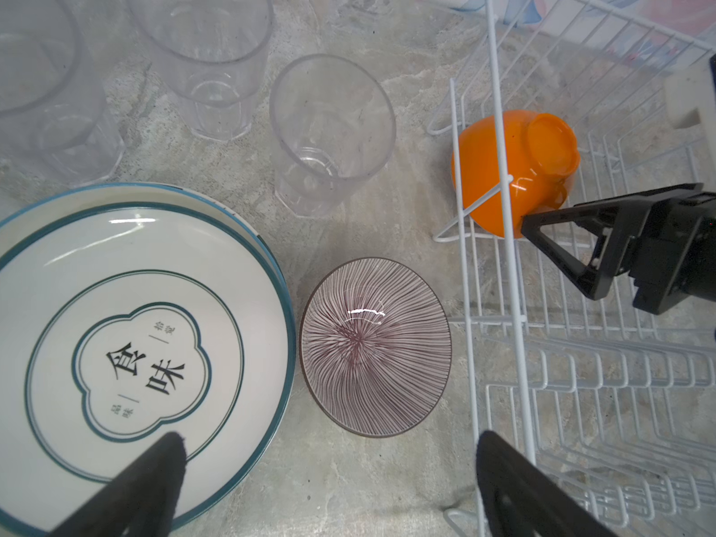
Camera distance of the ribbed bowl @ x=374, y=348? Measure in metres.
The ribbed bowl @ x=374, y=348 sits about 0.253 metres away.
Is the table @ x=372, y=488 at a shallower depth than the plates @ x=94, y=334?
no
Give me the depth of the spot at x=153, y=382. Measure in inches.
The spot at x=153, y=382 sits about 6.8 inches away.
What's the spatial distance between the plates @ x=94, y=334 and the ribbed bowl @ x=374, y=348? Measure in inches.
roughly 7.7 inches
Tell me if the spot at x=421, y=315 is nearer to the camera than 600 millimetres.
yes
